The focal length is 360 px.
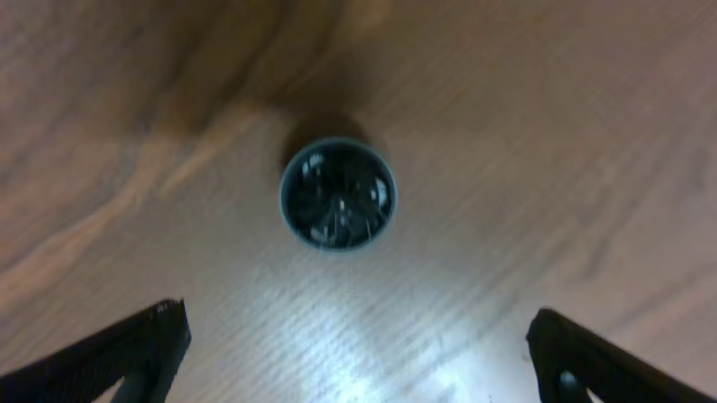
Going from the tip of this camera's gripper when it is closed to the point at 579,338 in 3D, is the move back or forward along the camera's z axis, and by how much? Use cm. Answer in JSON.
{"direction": "back", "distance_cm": 2.1}

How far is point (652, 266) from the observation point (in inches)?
8.06

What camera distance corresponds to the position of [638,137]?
0.19 m

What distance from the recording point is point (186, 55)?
0.537 feet

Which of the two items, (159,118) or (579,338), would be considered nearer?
(579,338)

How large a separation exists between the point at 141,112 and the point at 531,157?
0.628 feet

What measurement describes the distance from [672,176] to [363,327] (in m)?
0.19

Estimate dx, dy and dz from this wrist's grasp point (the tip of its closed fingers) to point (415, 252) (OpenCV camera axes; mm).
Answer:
(31, -8, 95)

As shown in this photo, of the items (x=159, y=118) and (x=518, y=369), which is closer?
(x=159, y=118)

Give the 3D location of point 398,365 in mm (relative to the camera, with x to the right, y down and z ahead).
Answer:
(24, 91, 198)

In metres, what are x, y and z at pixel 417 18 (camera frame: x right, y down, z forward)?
(0.030, -0.086, 0.172)

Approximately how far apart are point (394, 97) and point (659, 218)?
16.3cm

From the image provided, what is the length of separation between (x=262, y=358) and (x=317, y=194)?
98 millimetres

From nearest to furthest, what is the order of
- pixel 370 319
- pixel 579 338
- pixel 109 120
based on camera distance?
pixel 579 338, pixel 109 120, pixel 370 319

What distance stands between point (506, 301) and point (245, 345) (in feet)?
0.47

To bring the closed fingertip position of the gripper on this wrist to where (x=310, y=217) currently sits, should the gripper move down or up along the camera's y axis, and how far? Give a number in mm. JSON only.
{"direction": "up", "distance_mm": 27}

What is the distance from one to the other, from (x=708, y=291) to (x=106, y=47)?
1.125ft

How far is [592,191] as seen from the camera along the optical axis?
0.636 feet

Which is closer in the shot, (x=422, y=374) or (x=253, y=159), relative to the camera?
(x=253, y=159)

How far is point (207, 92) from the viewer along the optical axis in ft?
0.55

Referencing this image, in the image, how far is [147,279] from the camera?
17.7 cm

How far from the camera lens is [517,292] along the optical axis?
0.652ft

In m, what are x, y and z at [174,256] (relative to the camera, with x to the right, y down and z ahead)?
(-0.089, 0.028, 0.177)

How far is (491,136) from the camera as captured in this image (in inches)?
7.23

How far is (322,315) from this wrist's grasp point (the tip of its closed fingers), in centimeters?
9.9

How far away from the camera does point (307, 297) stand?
0.19 meters

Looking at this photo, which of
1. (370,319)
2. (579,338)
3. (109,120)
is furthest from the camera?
(370,319)
